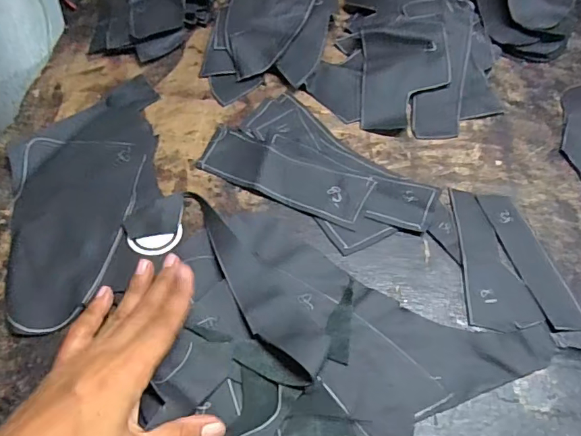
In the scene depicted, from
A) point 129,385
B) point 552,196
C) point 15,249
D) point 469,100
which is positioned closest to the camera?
point 129,385

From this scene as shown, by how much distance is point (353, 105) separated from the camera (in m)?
0.428

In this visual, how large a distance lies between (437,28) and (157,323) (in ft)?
1.198

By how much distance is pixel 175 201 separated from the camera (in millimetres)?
368

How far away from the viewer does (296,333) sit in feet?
0.984

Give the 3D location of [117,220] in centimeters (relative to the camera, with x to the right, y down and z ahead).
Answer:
(-13.3, 0.2, 35.2)

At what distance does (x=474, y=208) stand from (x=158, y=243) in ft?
0.824

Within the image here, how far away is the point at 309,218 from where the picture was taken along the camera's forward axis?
1.195 feet

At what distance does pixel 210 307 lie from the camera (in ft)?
1.035

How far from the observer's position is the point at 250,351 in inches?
11.77

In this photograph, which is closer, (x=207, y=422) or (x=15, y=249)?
(x=207, y=422)

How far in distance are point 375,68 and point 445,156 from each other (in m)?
0.109

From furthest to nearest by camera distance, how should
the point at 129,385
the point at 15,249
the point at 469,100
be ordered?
the point at 469,100
the point at 15,249
the point at 129,385

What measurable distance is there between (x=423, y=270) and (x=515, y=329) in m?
0.073

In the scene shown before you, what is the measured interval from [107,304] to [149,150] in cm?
14.2

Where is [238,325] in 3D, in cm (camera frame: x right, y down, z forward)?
(-3.5, 7.2, 30.8)

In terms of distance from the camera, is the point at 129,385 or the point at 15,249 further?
the point at 15,249

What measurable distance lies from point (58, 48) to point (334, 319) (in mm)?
382

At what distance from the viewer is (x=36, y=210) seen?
354 millimetres

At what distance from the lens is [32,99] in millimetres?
421

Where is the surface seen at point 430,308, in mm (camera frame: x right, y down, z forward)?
(100, 65, 331)

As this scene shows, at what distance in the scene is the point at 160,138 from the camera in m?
0.402
